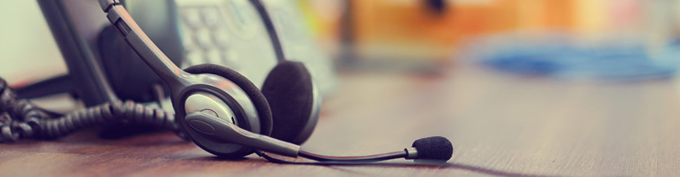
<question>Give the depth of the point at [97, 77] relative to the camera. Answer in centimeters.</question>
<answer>It's 53.5 cm away.</answer>
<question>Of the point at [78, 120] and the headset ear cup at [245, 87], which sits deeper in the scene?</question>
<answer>The point at [78, 120] is further away.</answer>
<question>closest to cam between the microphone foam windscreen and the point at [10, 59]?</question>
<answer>The microphone foam windscreen, by the look of it.</answer>
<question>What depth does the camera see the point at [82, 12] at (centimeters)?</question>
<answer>51.7 cm, roughly.</answer>
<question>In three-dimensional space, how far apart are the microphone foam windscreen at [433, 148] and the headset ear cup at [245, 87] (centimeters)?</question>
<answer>Around 11.4 cm.</answer>
